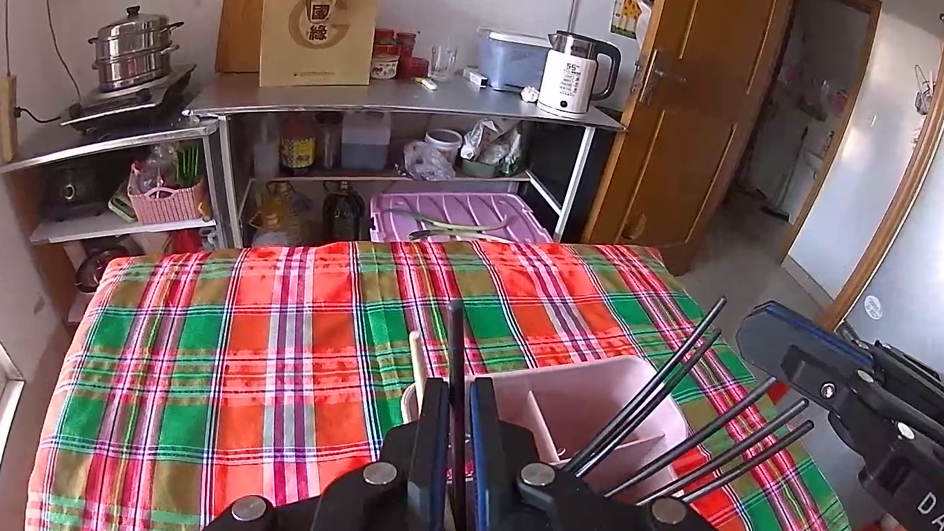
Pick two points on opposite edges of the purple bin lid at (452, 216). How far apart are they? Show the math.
Real span ≈ 54.1 cm
Opposite edges: (371, 216), (535, 218)
Span in pixels = sqrt((535 - 371)^2 + (218 - 216)^2) = 164 px
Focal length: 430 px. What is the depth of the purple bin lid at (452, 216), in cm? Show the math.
Depth = focal length * real span / span in pixels = 430 * 54.1 / 164 = 141.8 cm
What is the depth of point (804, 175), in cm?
284.9
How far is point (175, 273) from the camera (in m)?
0.410
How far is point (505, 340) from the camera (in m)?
0.430
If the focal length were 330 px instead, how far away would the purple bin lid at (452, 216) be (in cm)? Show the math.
Depth = focal length * real span / span in pixels = 330 * 54.1 / 164 = 108.9 cm
